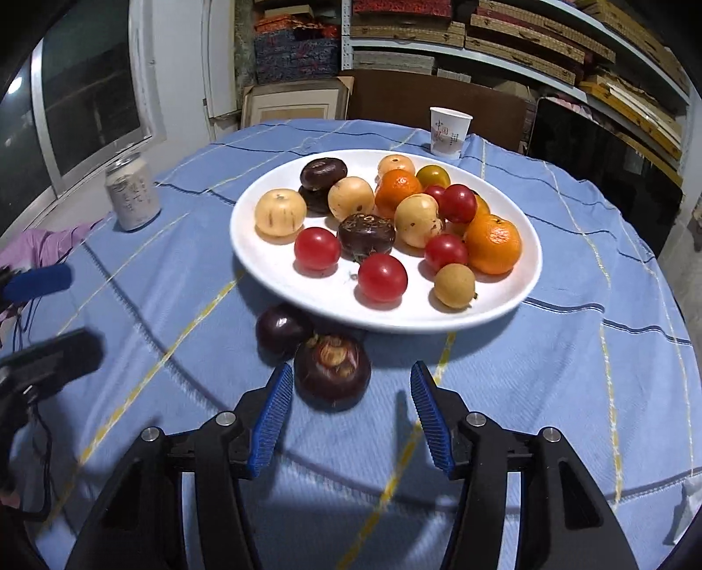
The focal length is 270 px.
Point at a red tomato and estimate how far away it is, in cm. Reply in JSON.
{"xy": [381, 274], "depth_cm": 15.4}
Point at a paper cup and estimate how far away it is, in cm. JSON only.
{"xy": [449, 125], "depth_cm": 34.7}
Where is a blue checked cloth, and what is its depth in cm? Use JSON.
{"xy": [515, 368], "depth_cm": 14.6}
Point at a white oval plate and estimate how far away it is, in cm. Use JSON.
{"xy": [332, 295], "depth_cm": 17.2}
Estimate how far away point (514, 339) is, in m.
0.161
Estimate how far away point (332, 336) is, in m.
0.140
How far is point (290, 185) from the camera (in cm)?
25.1
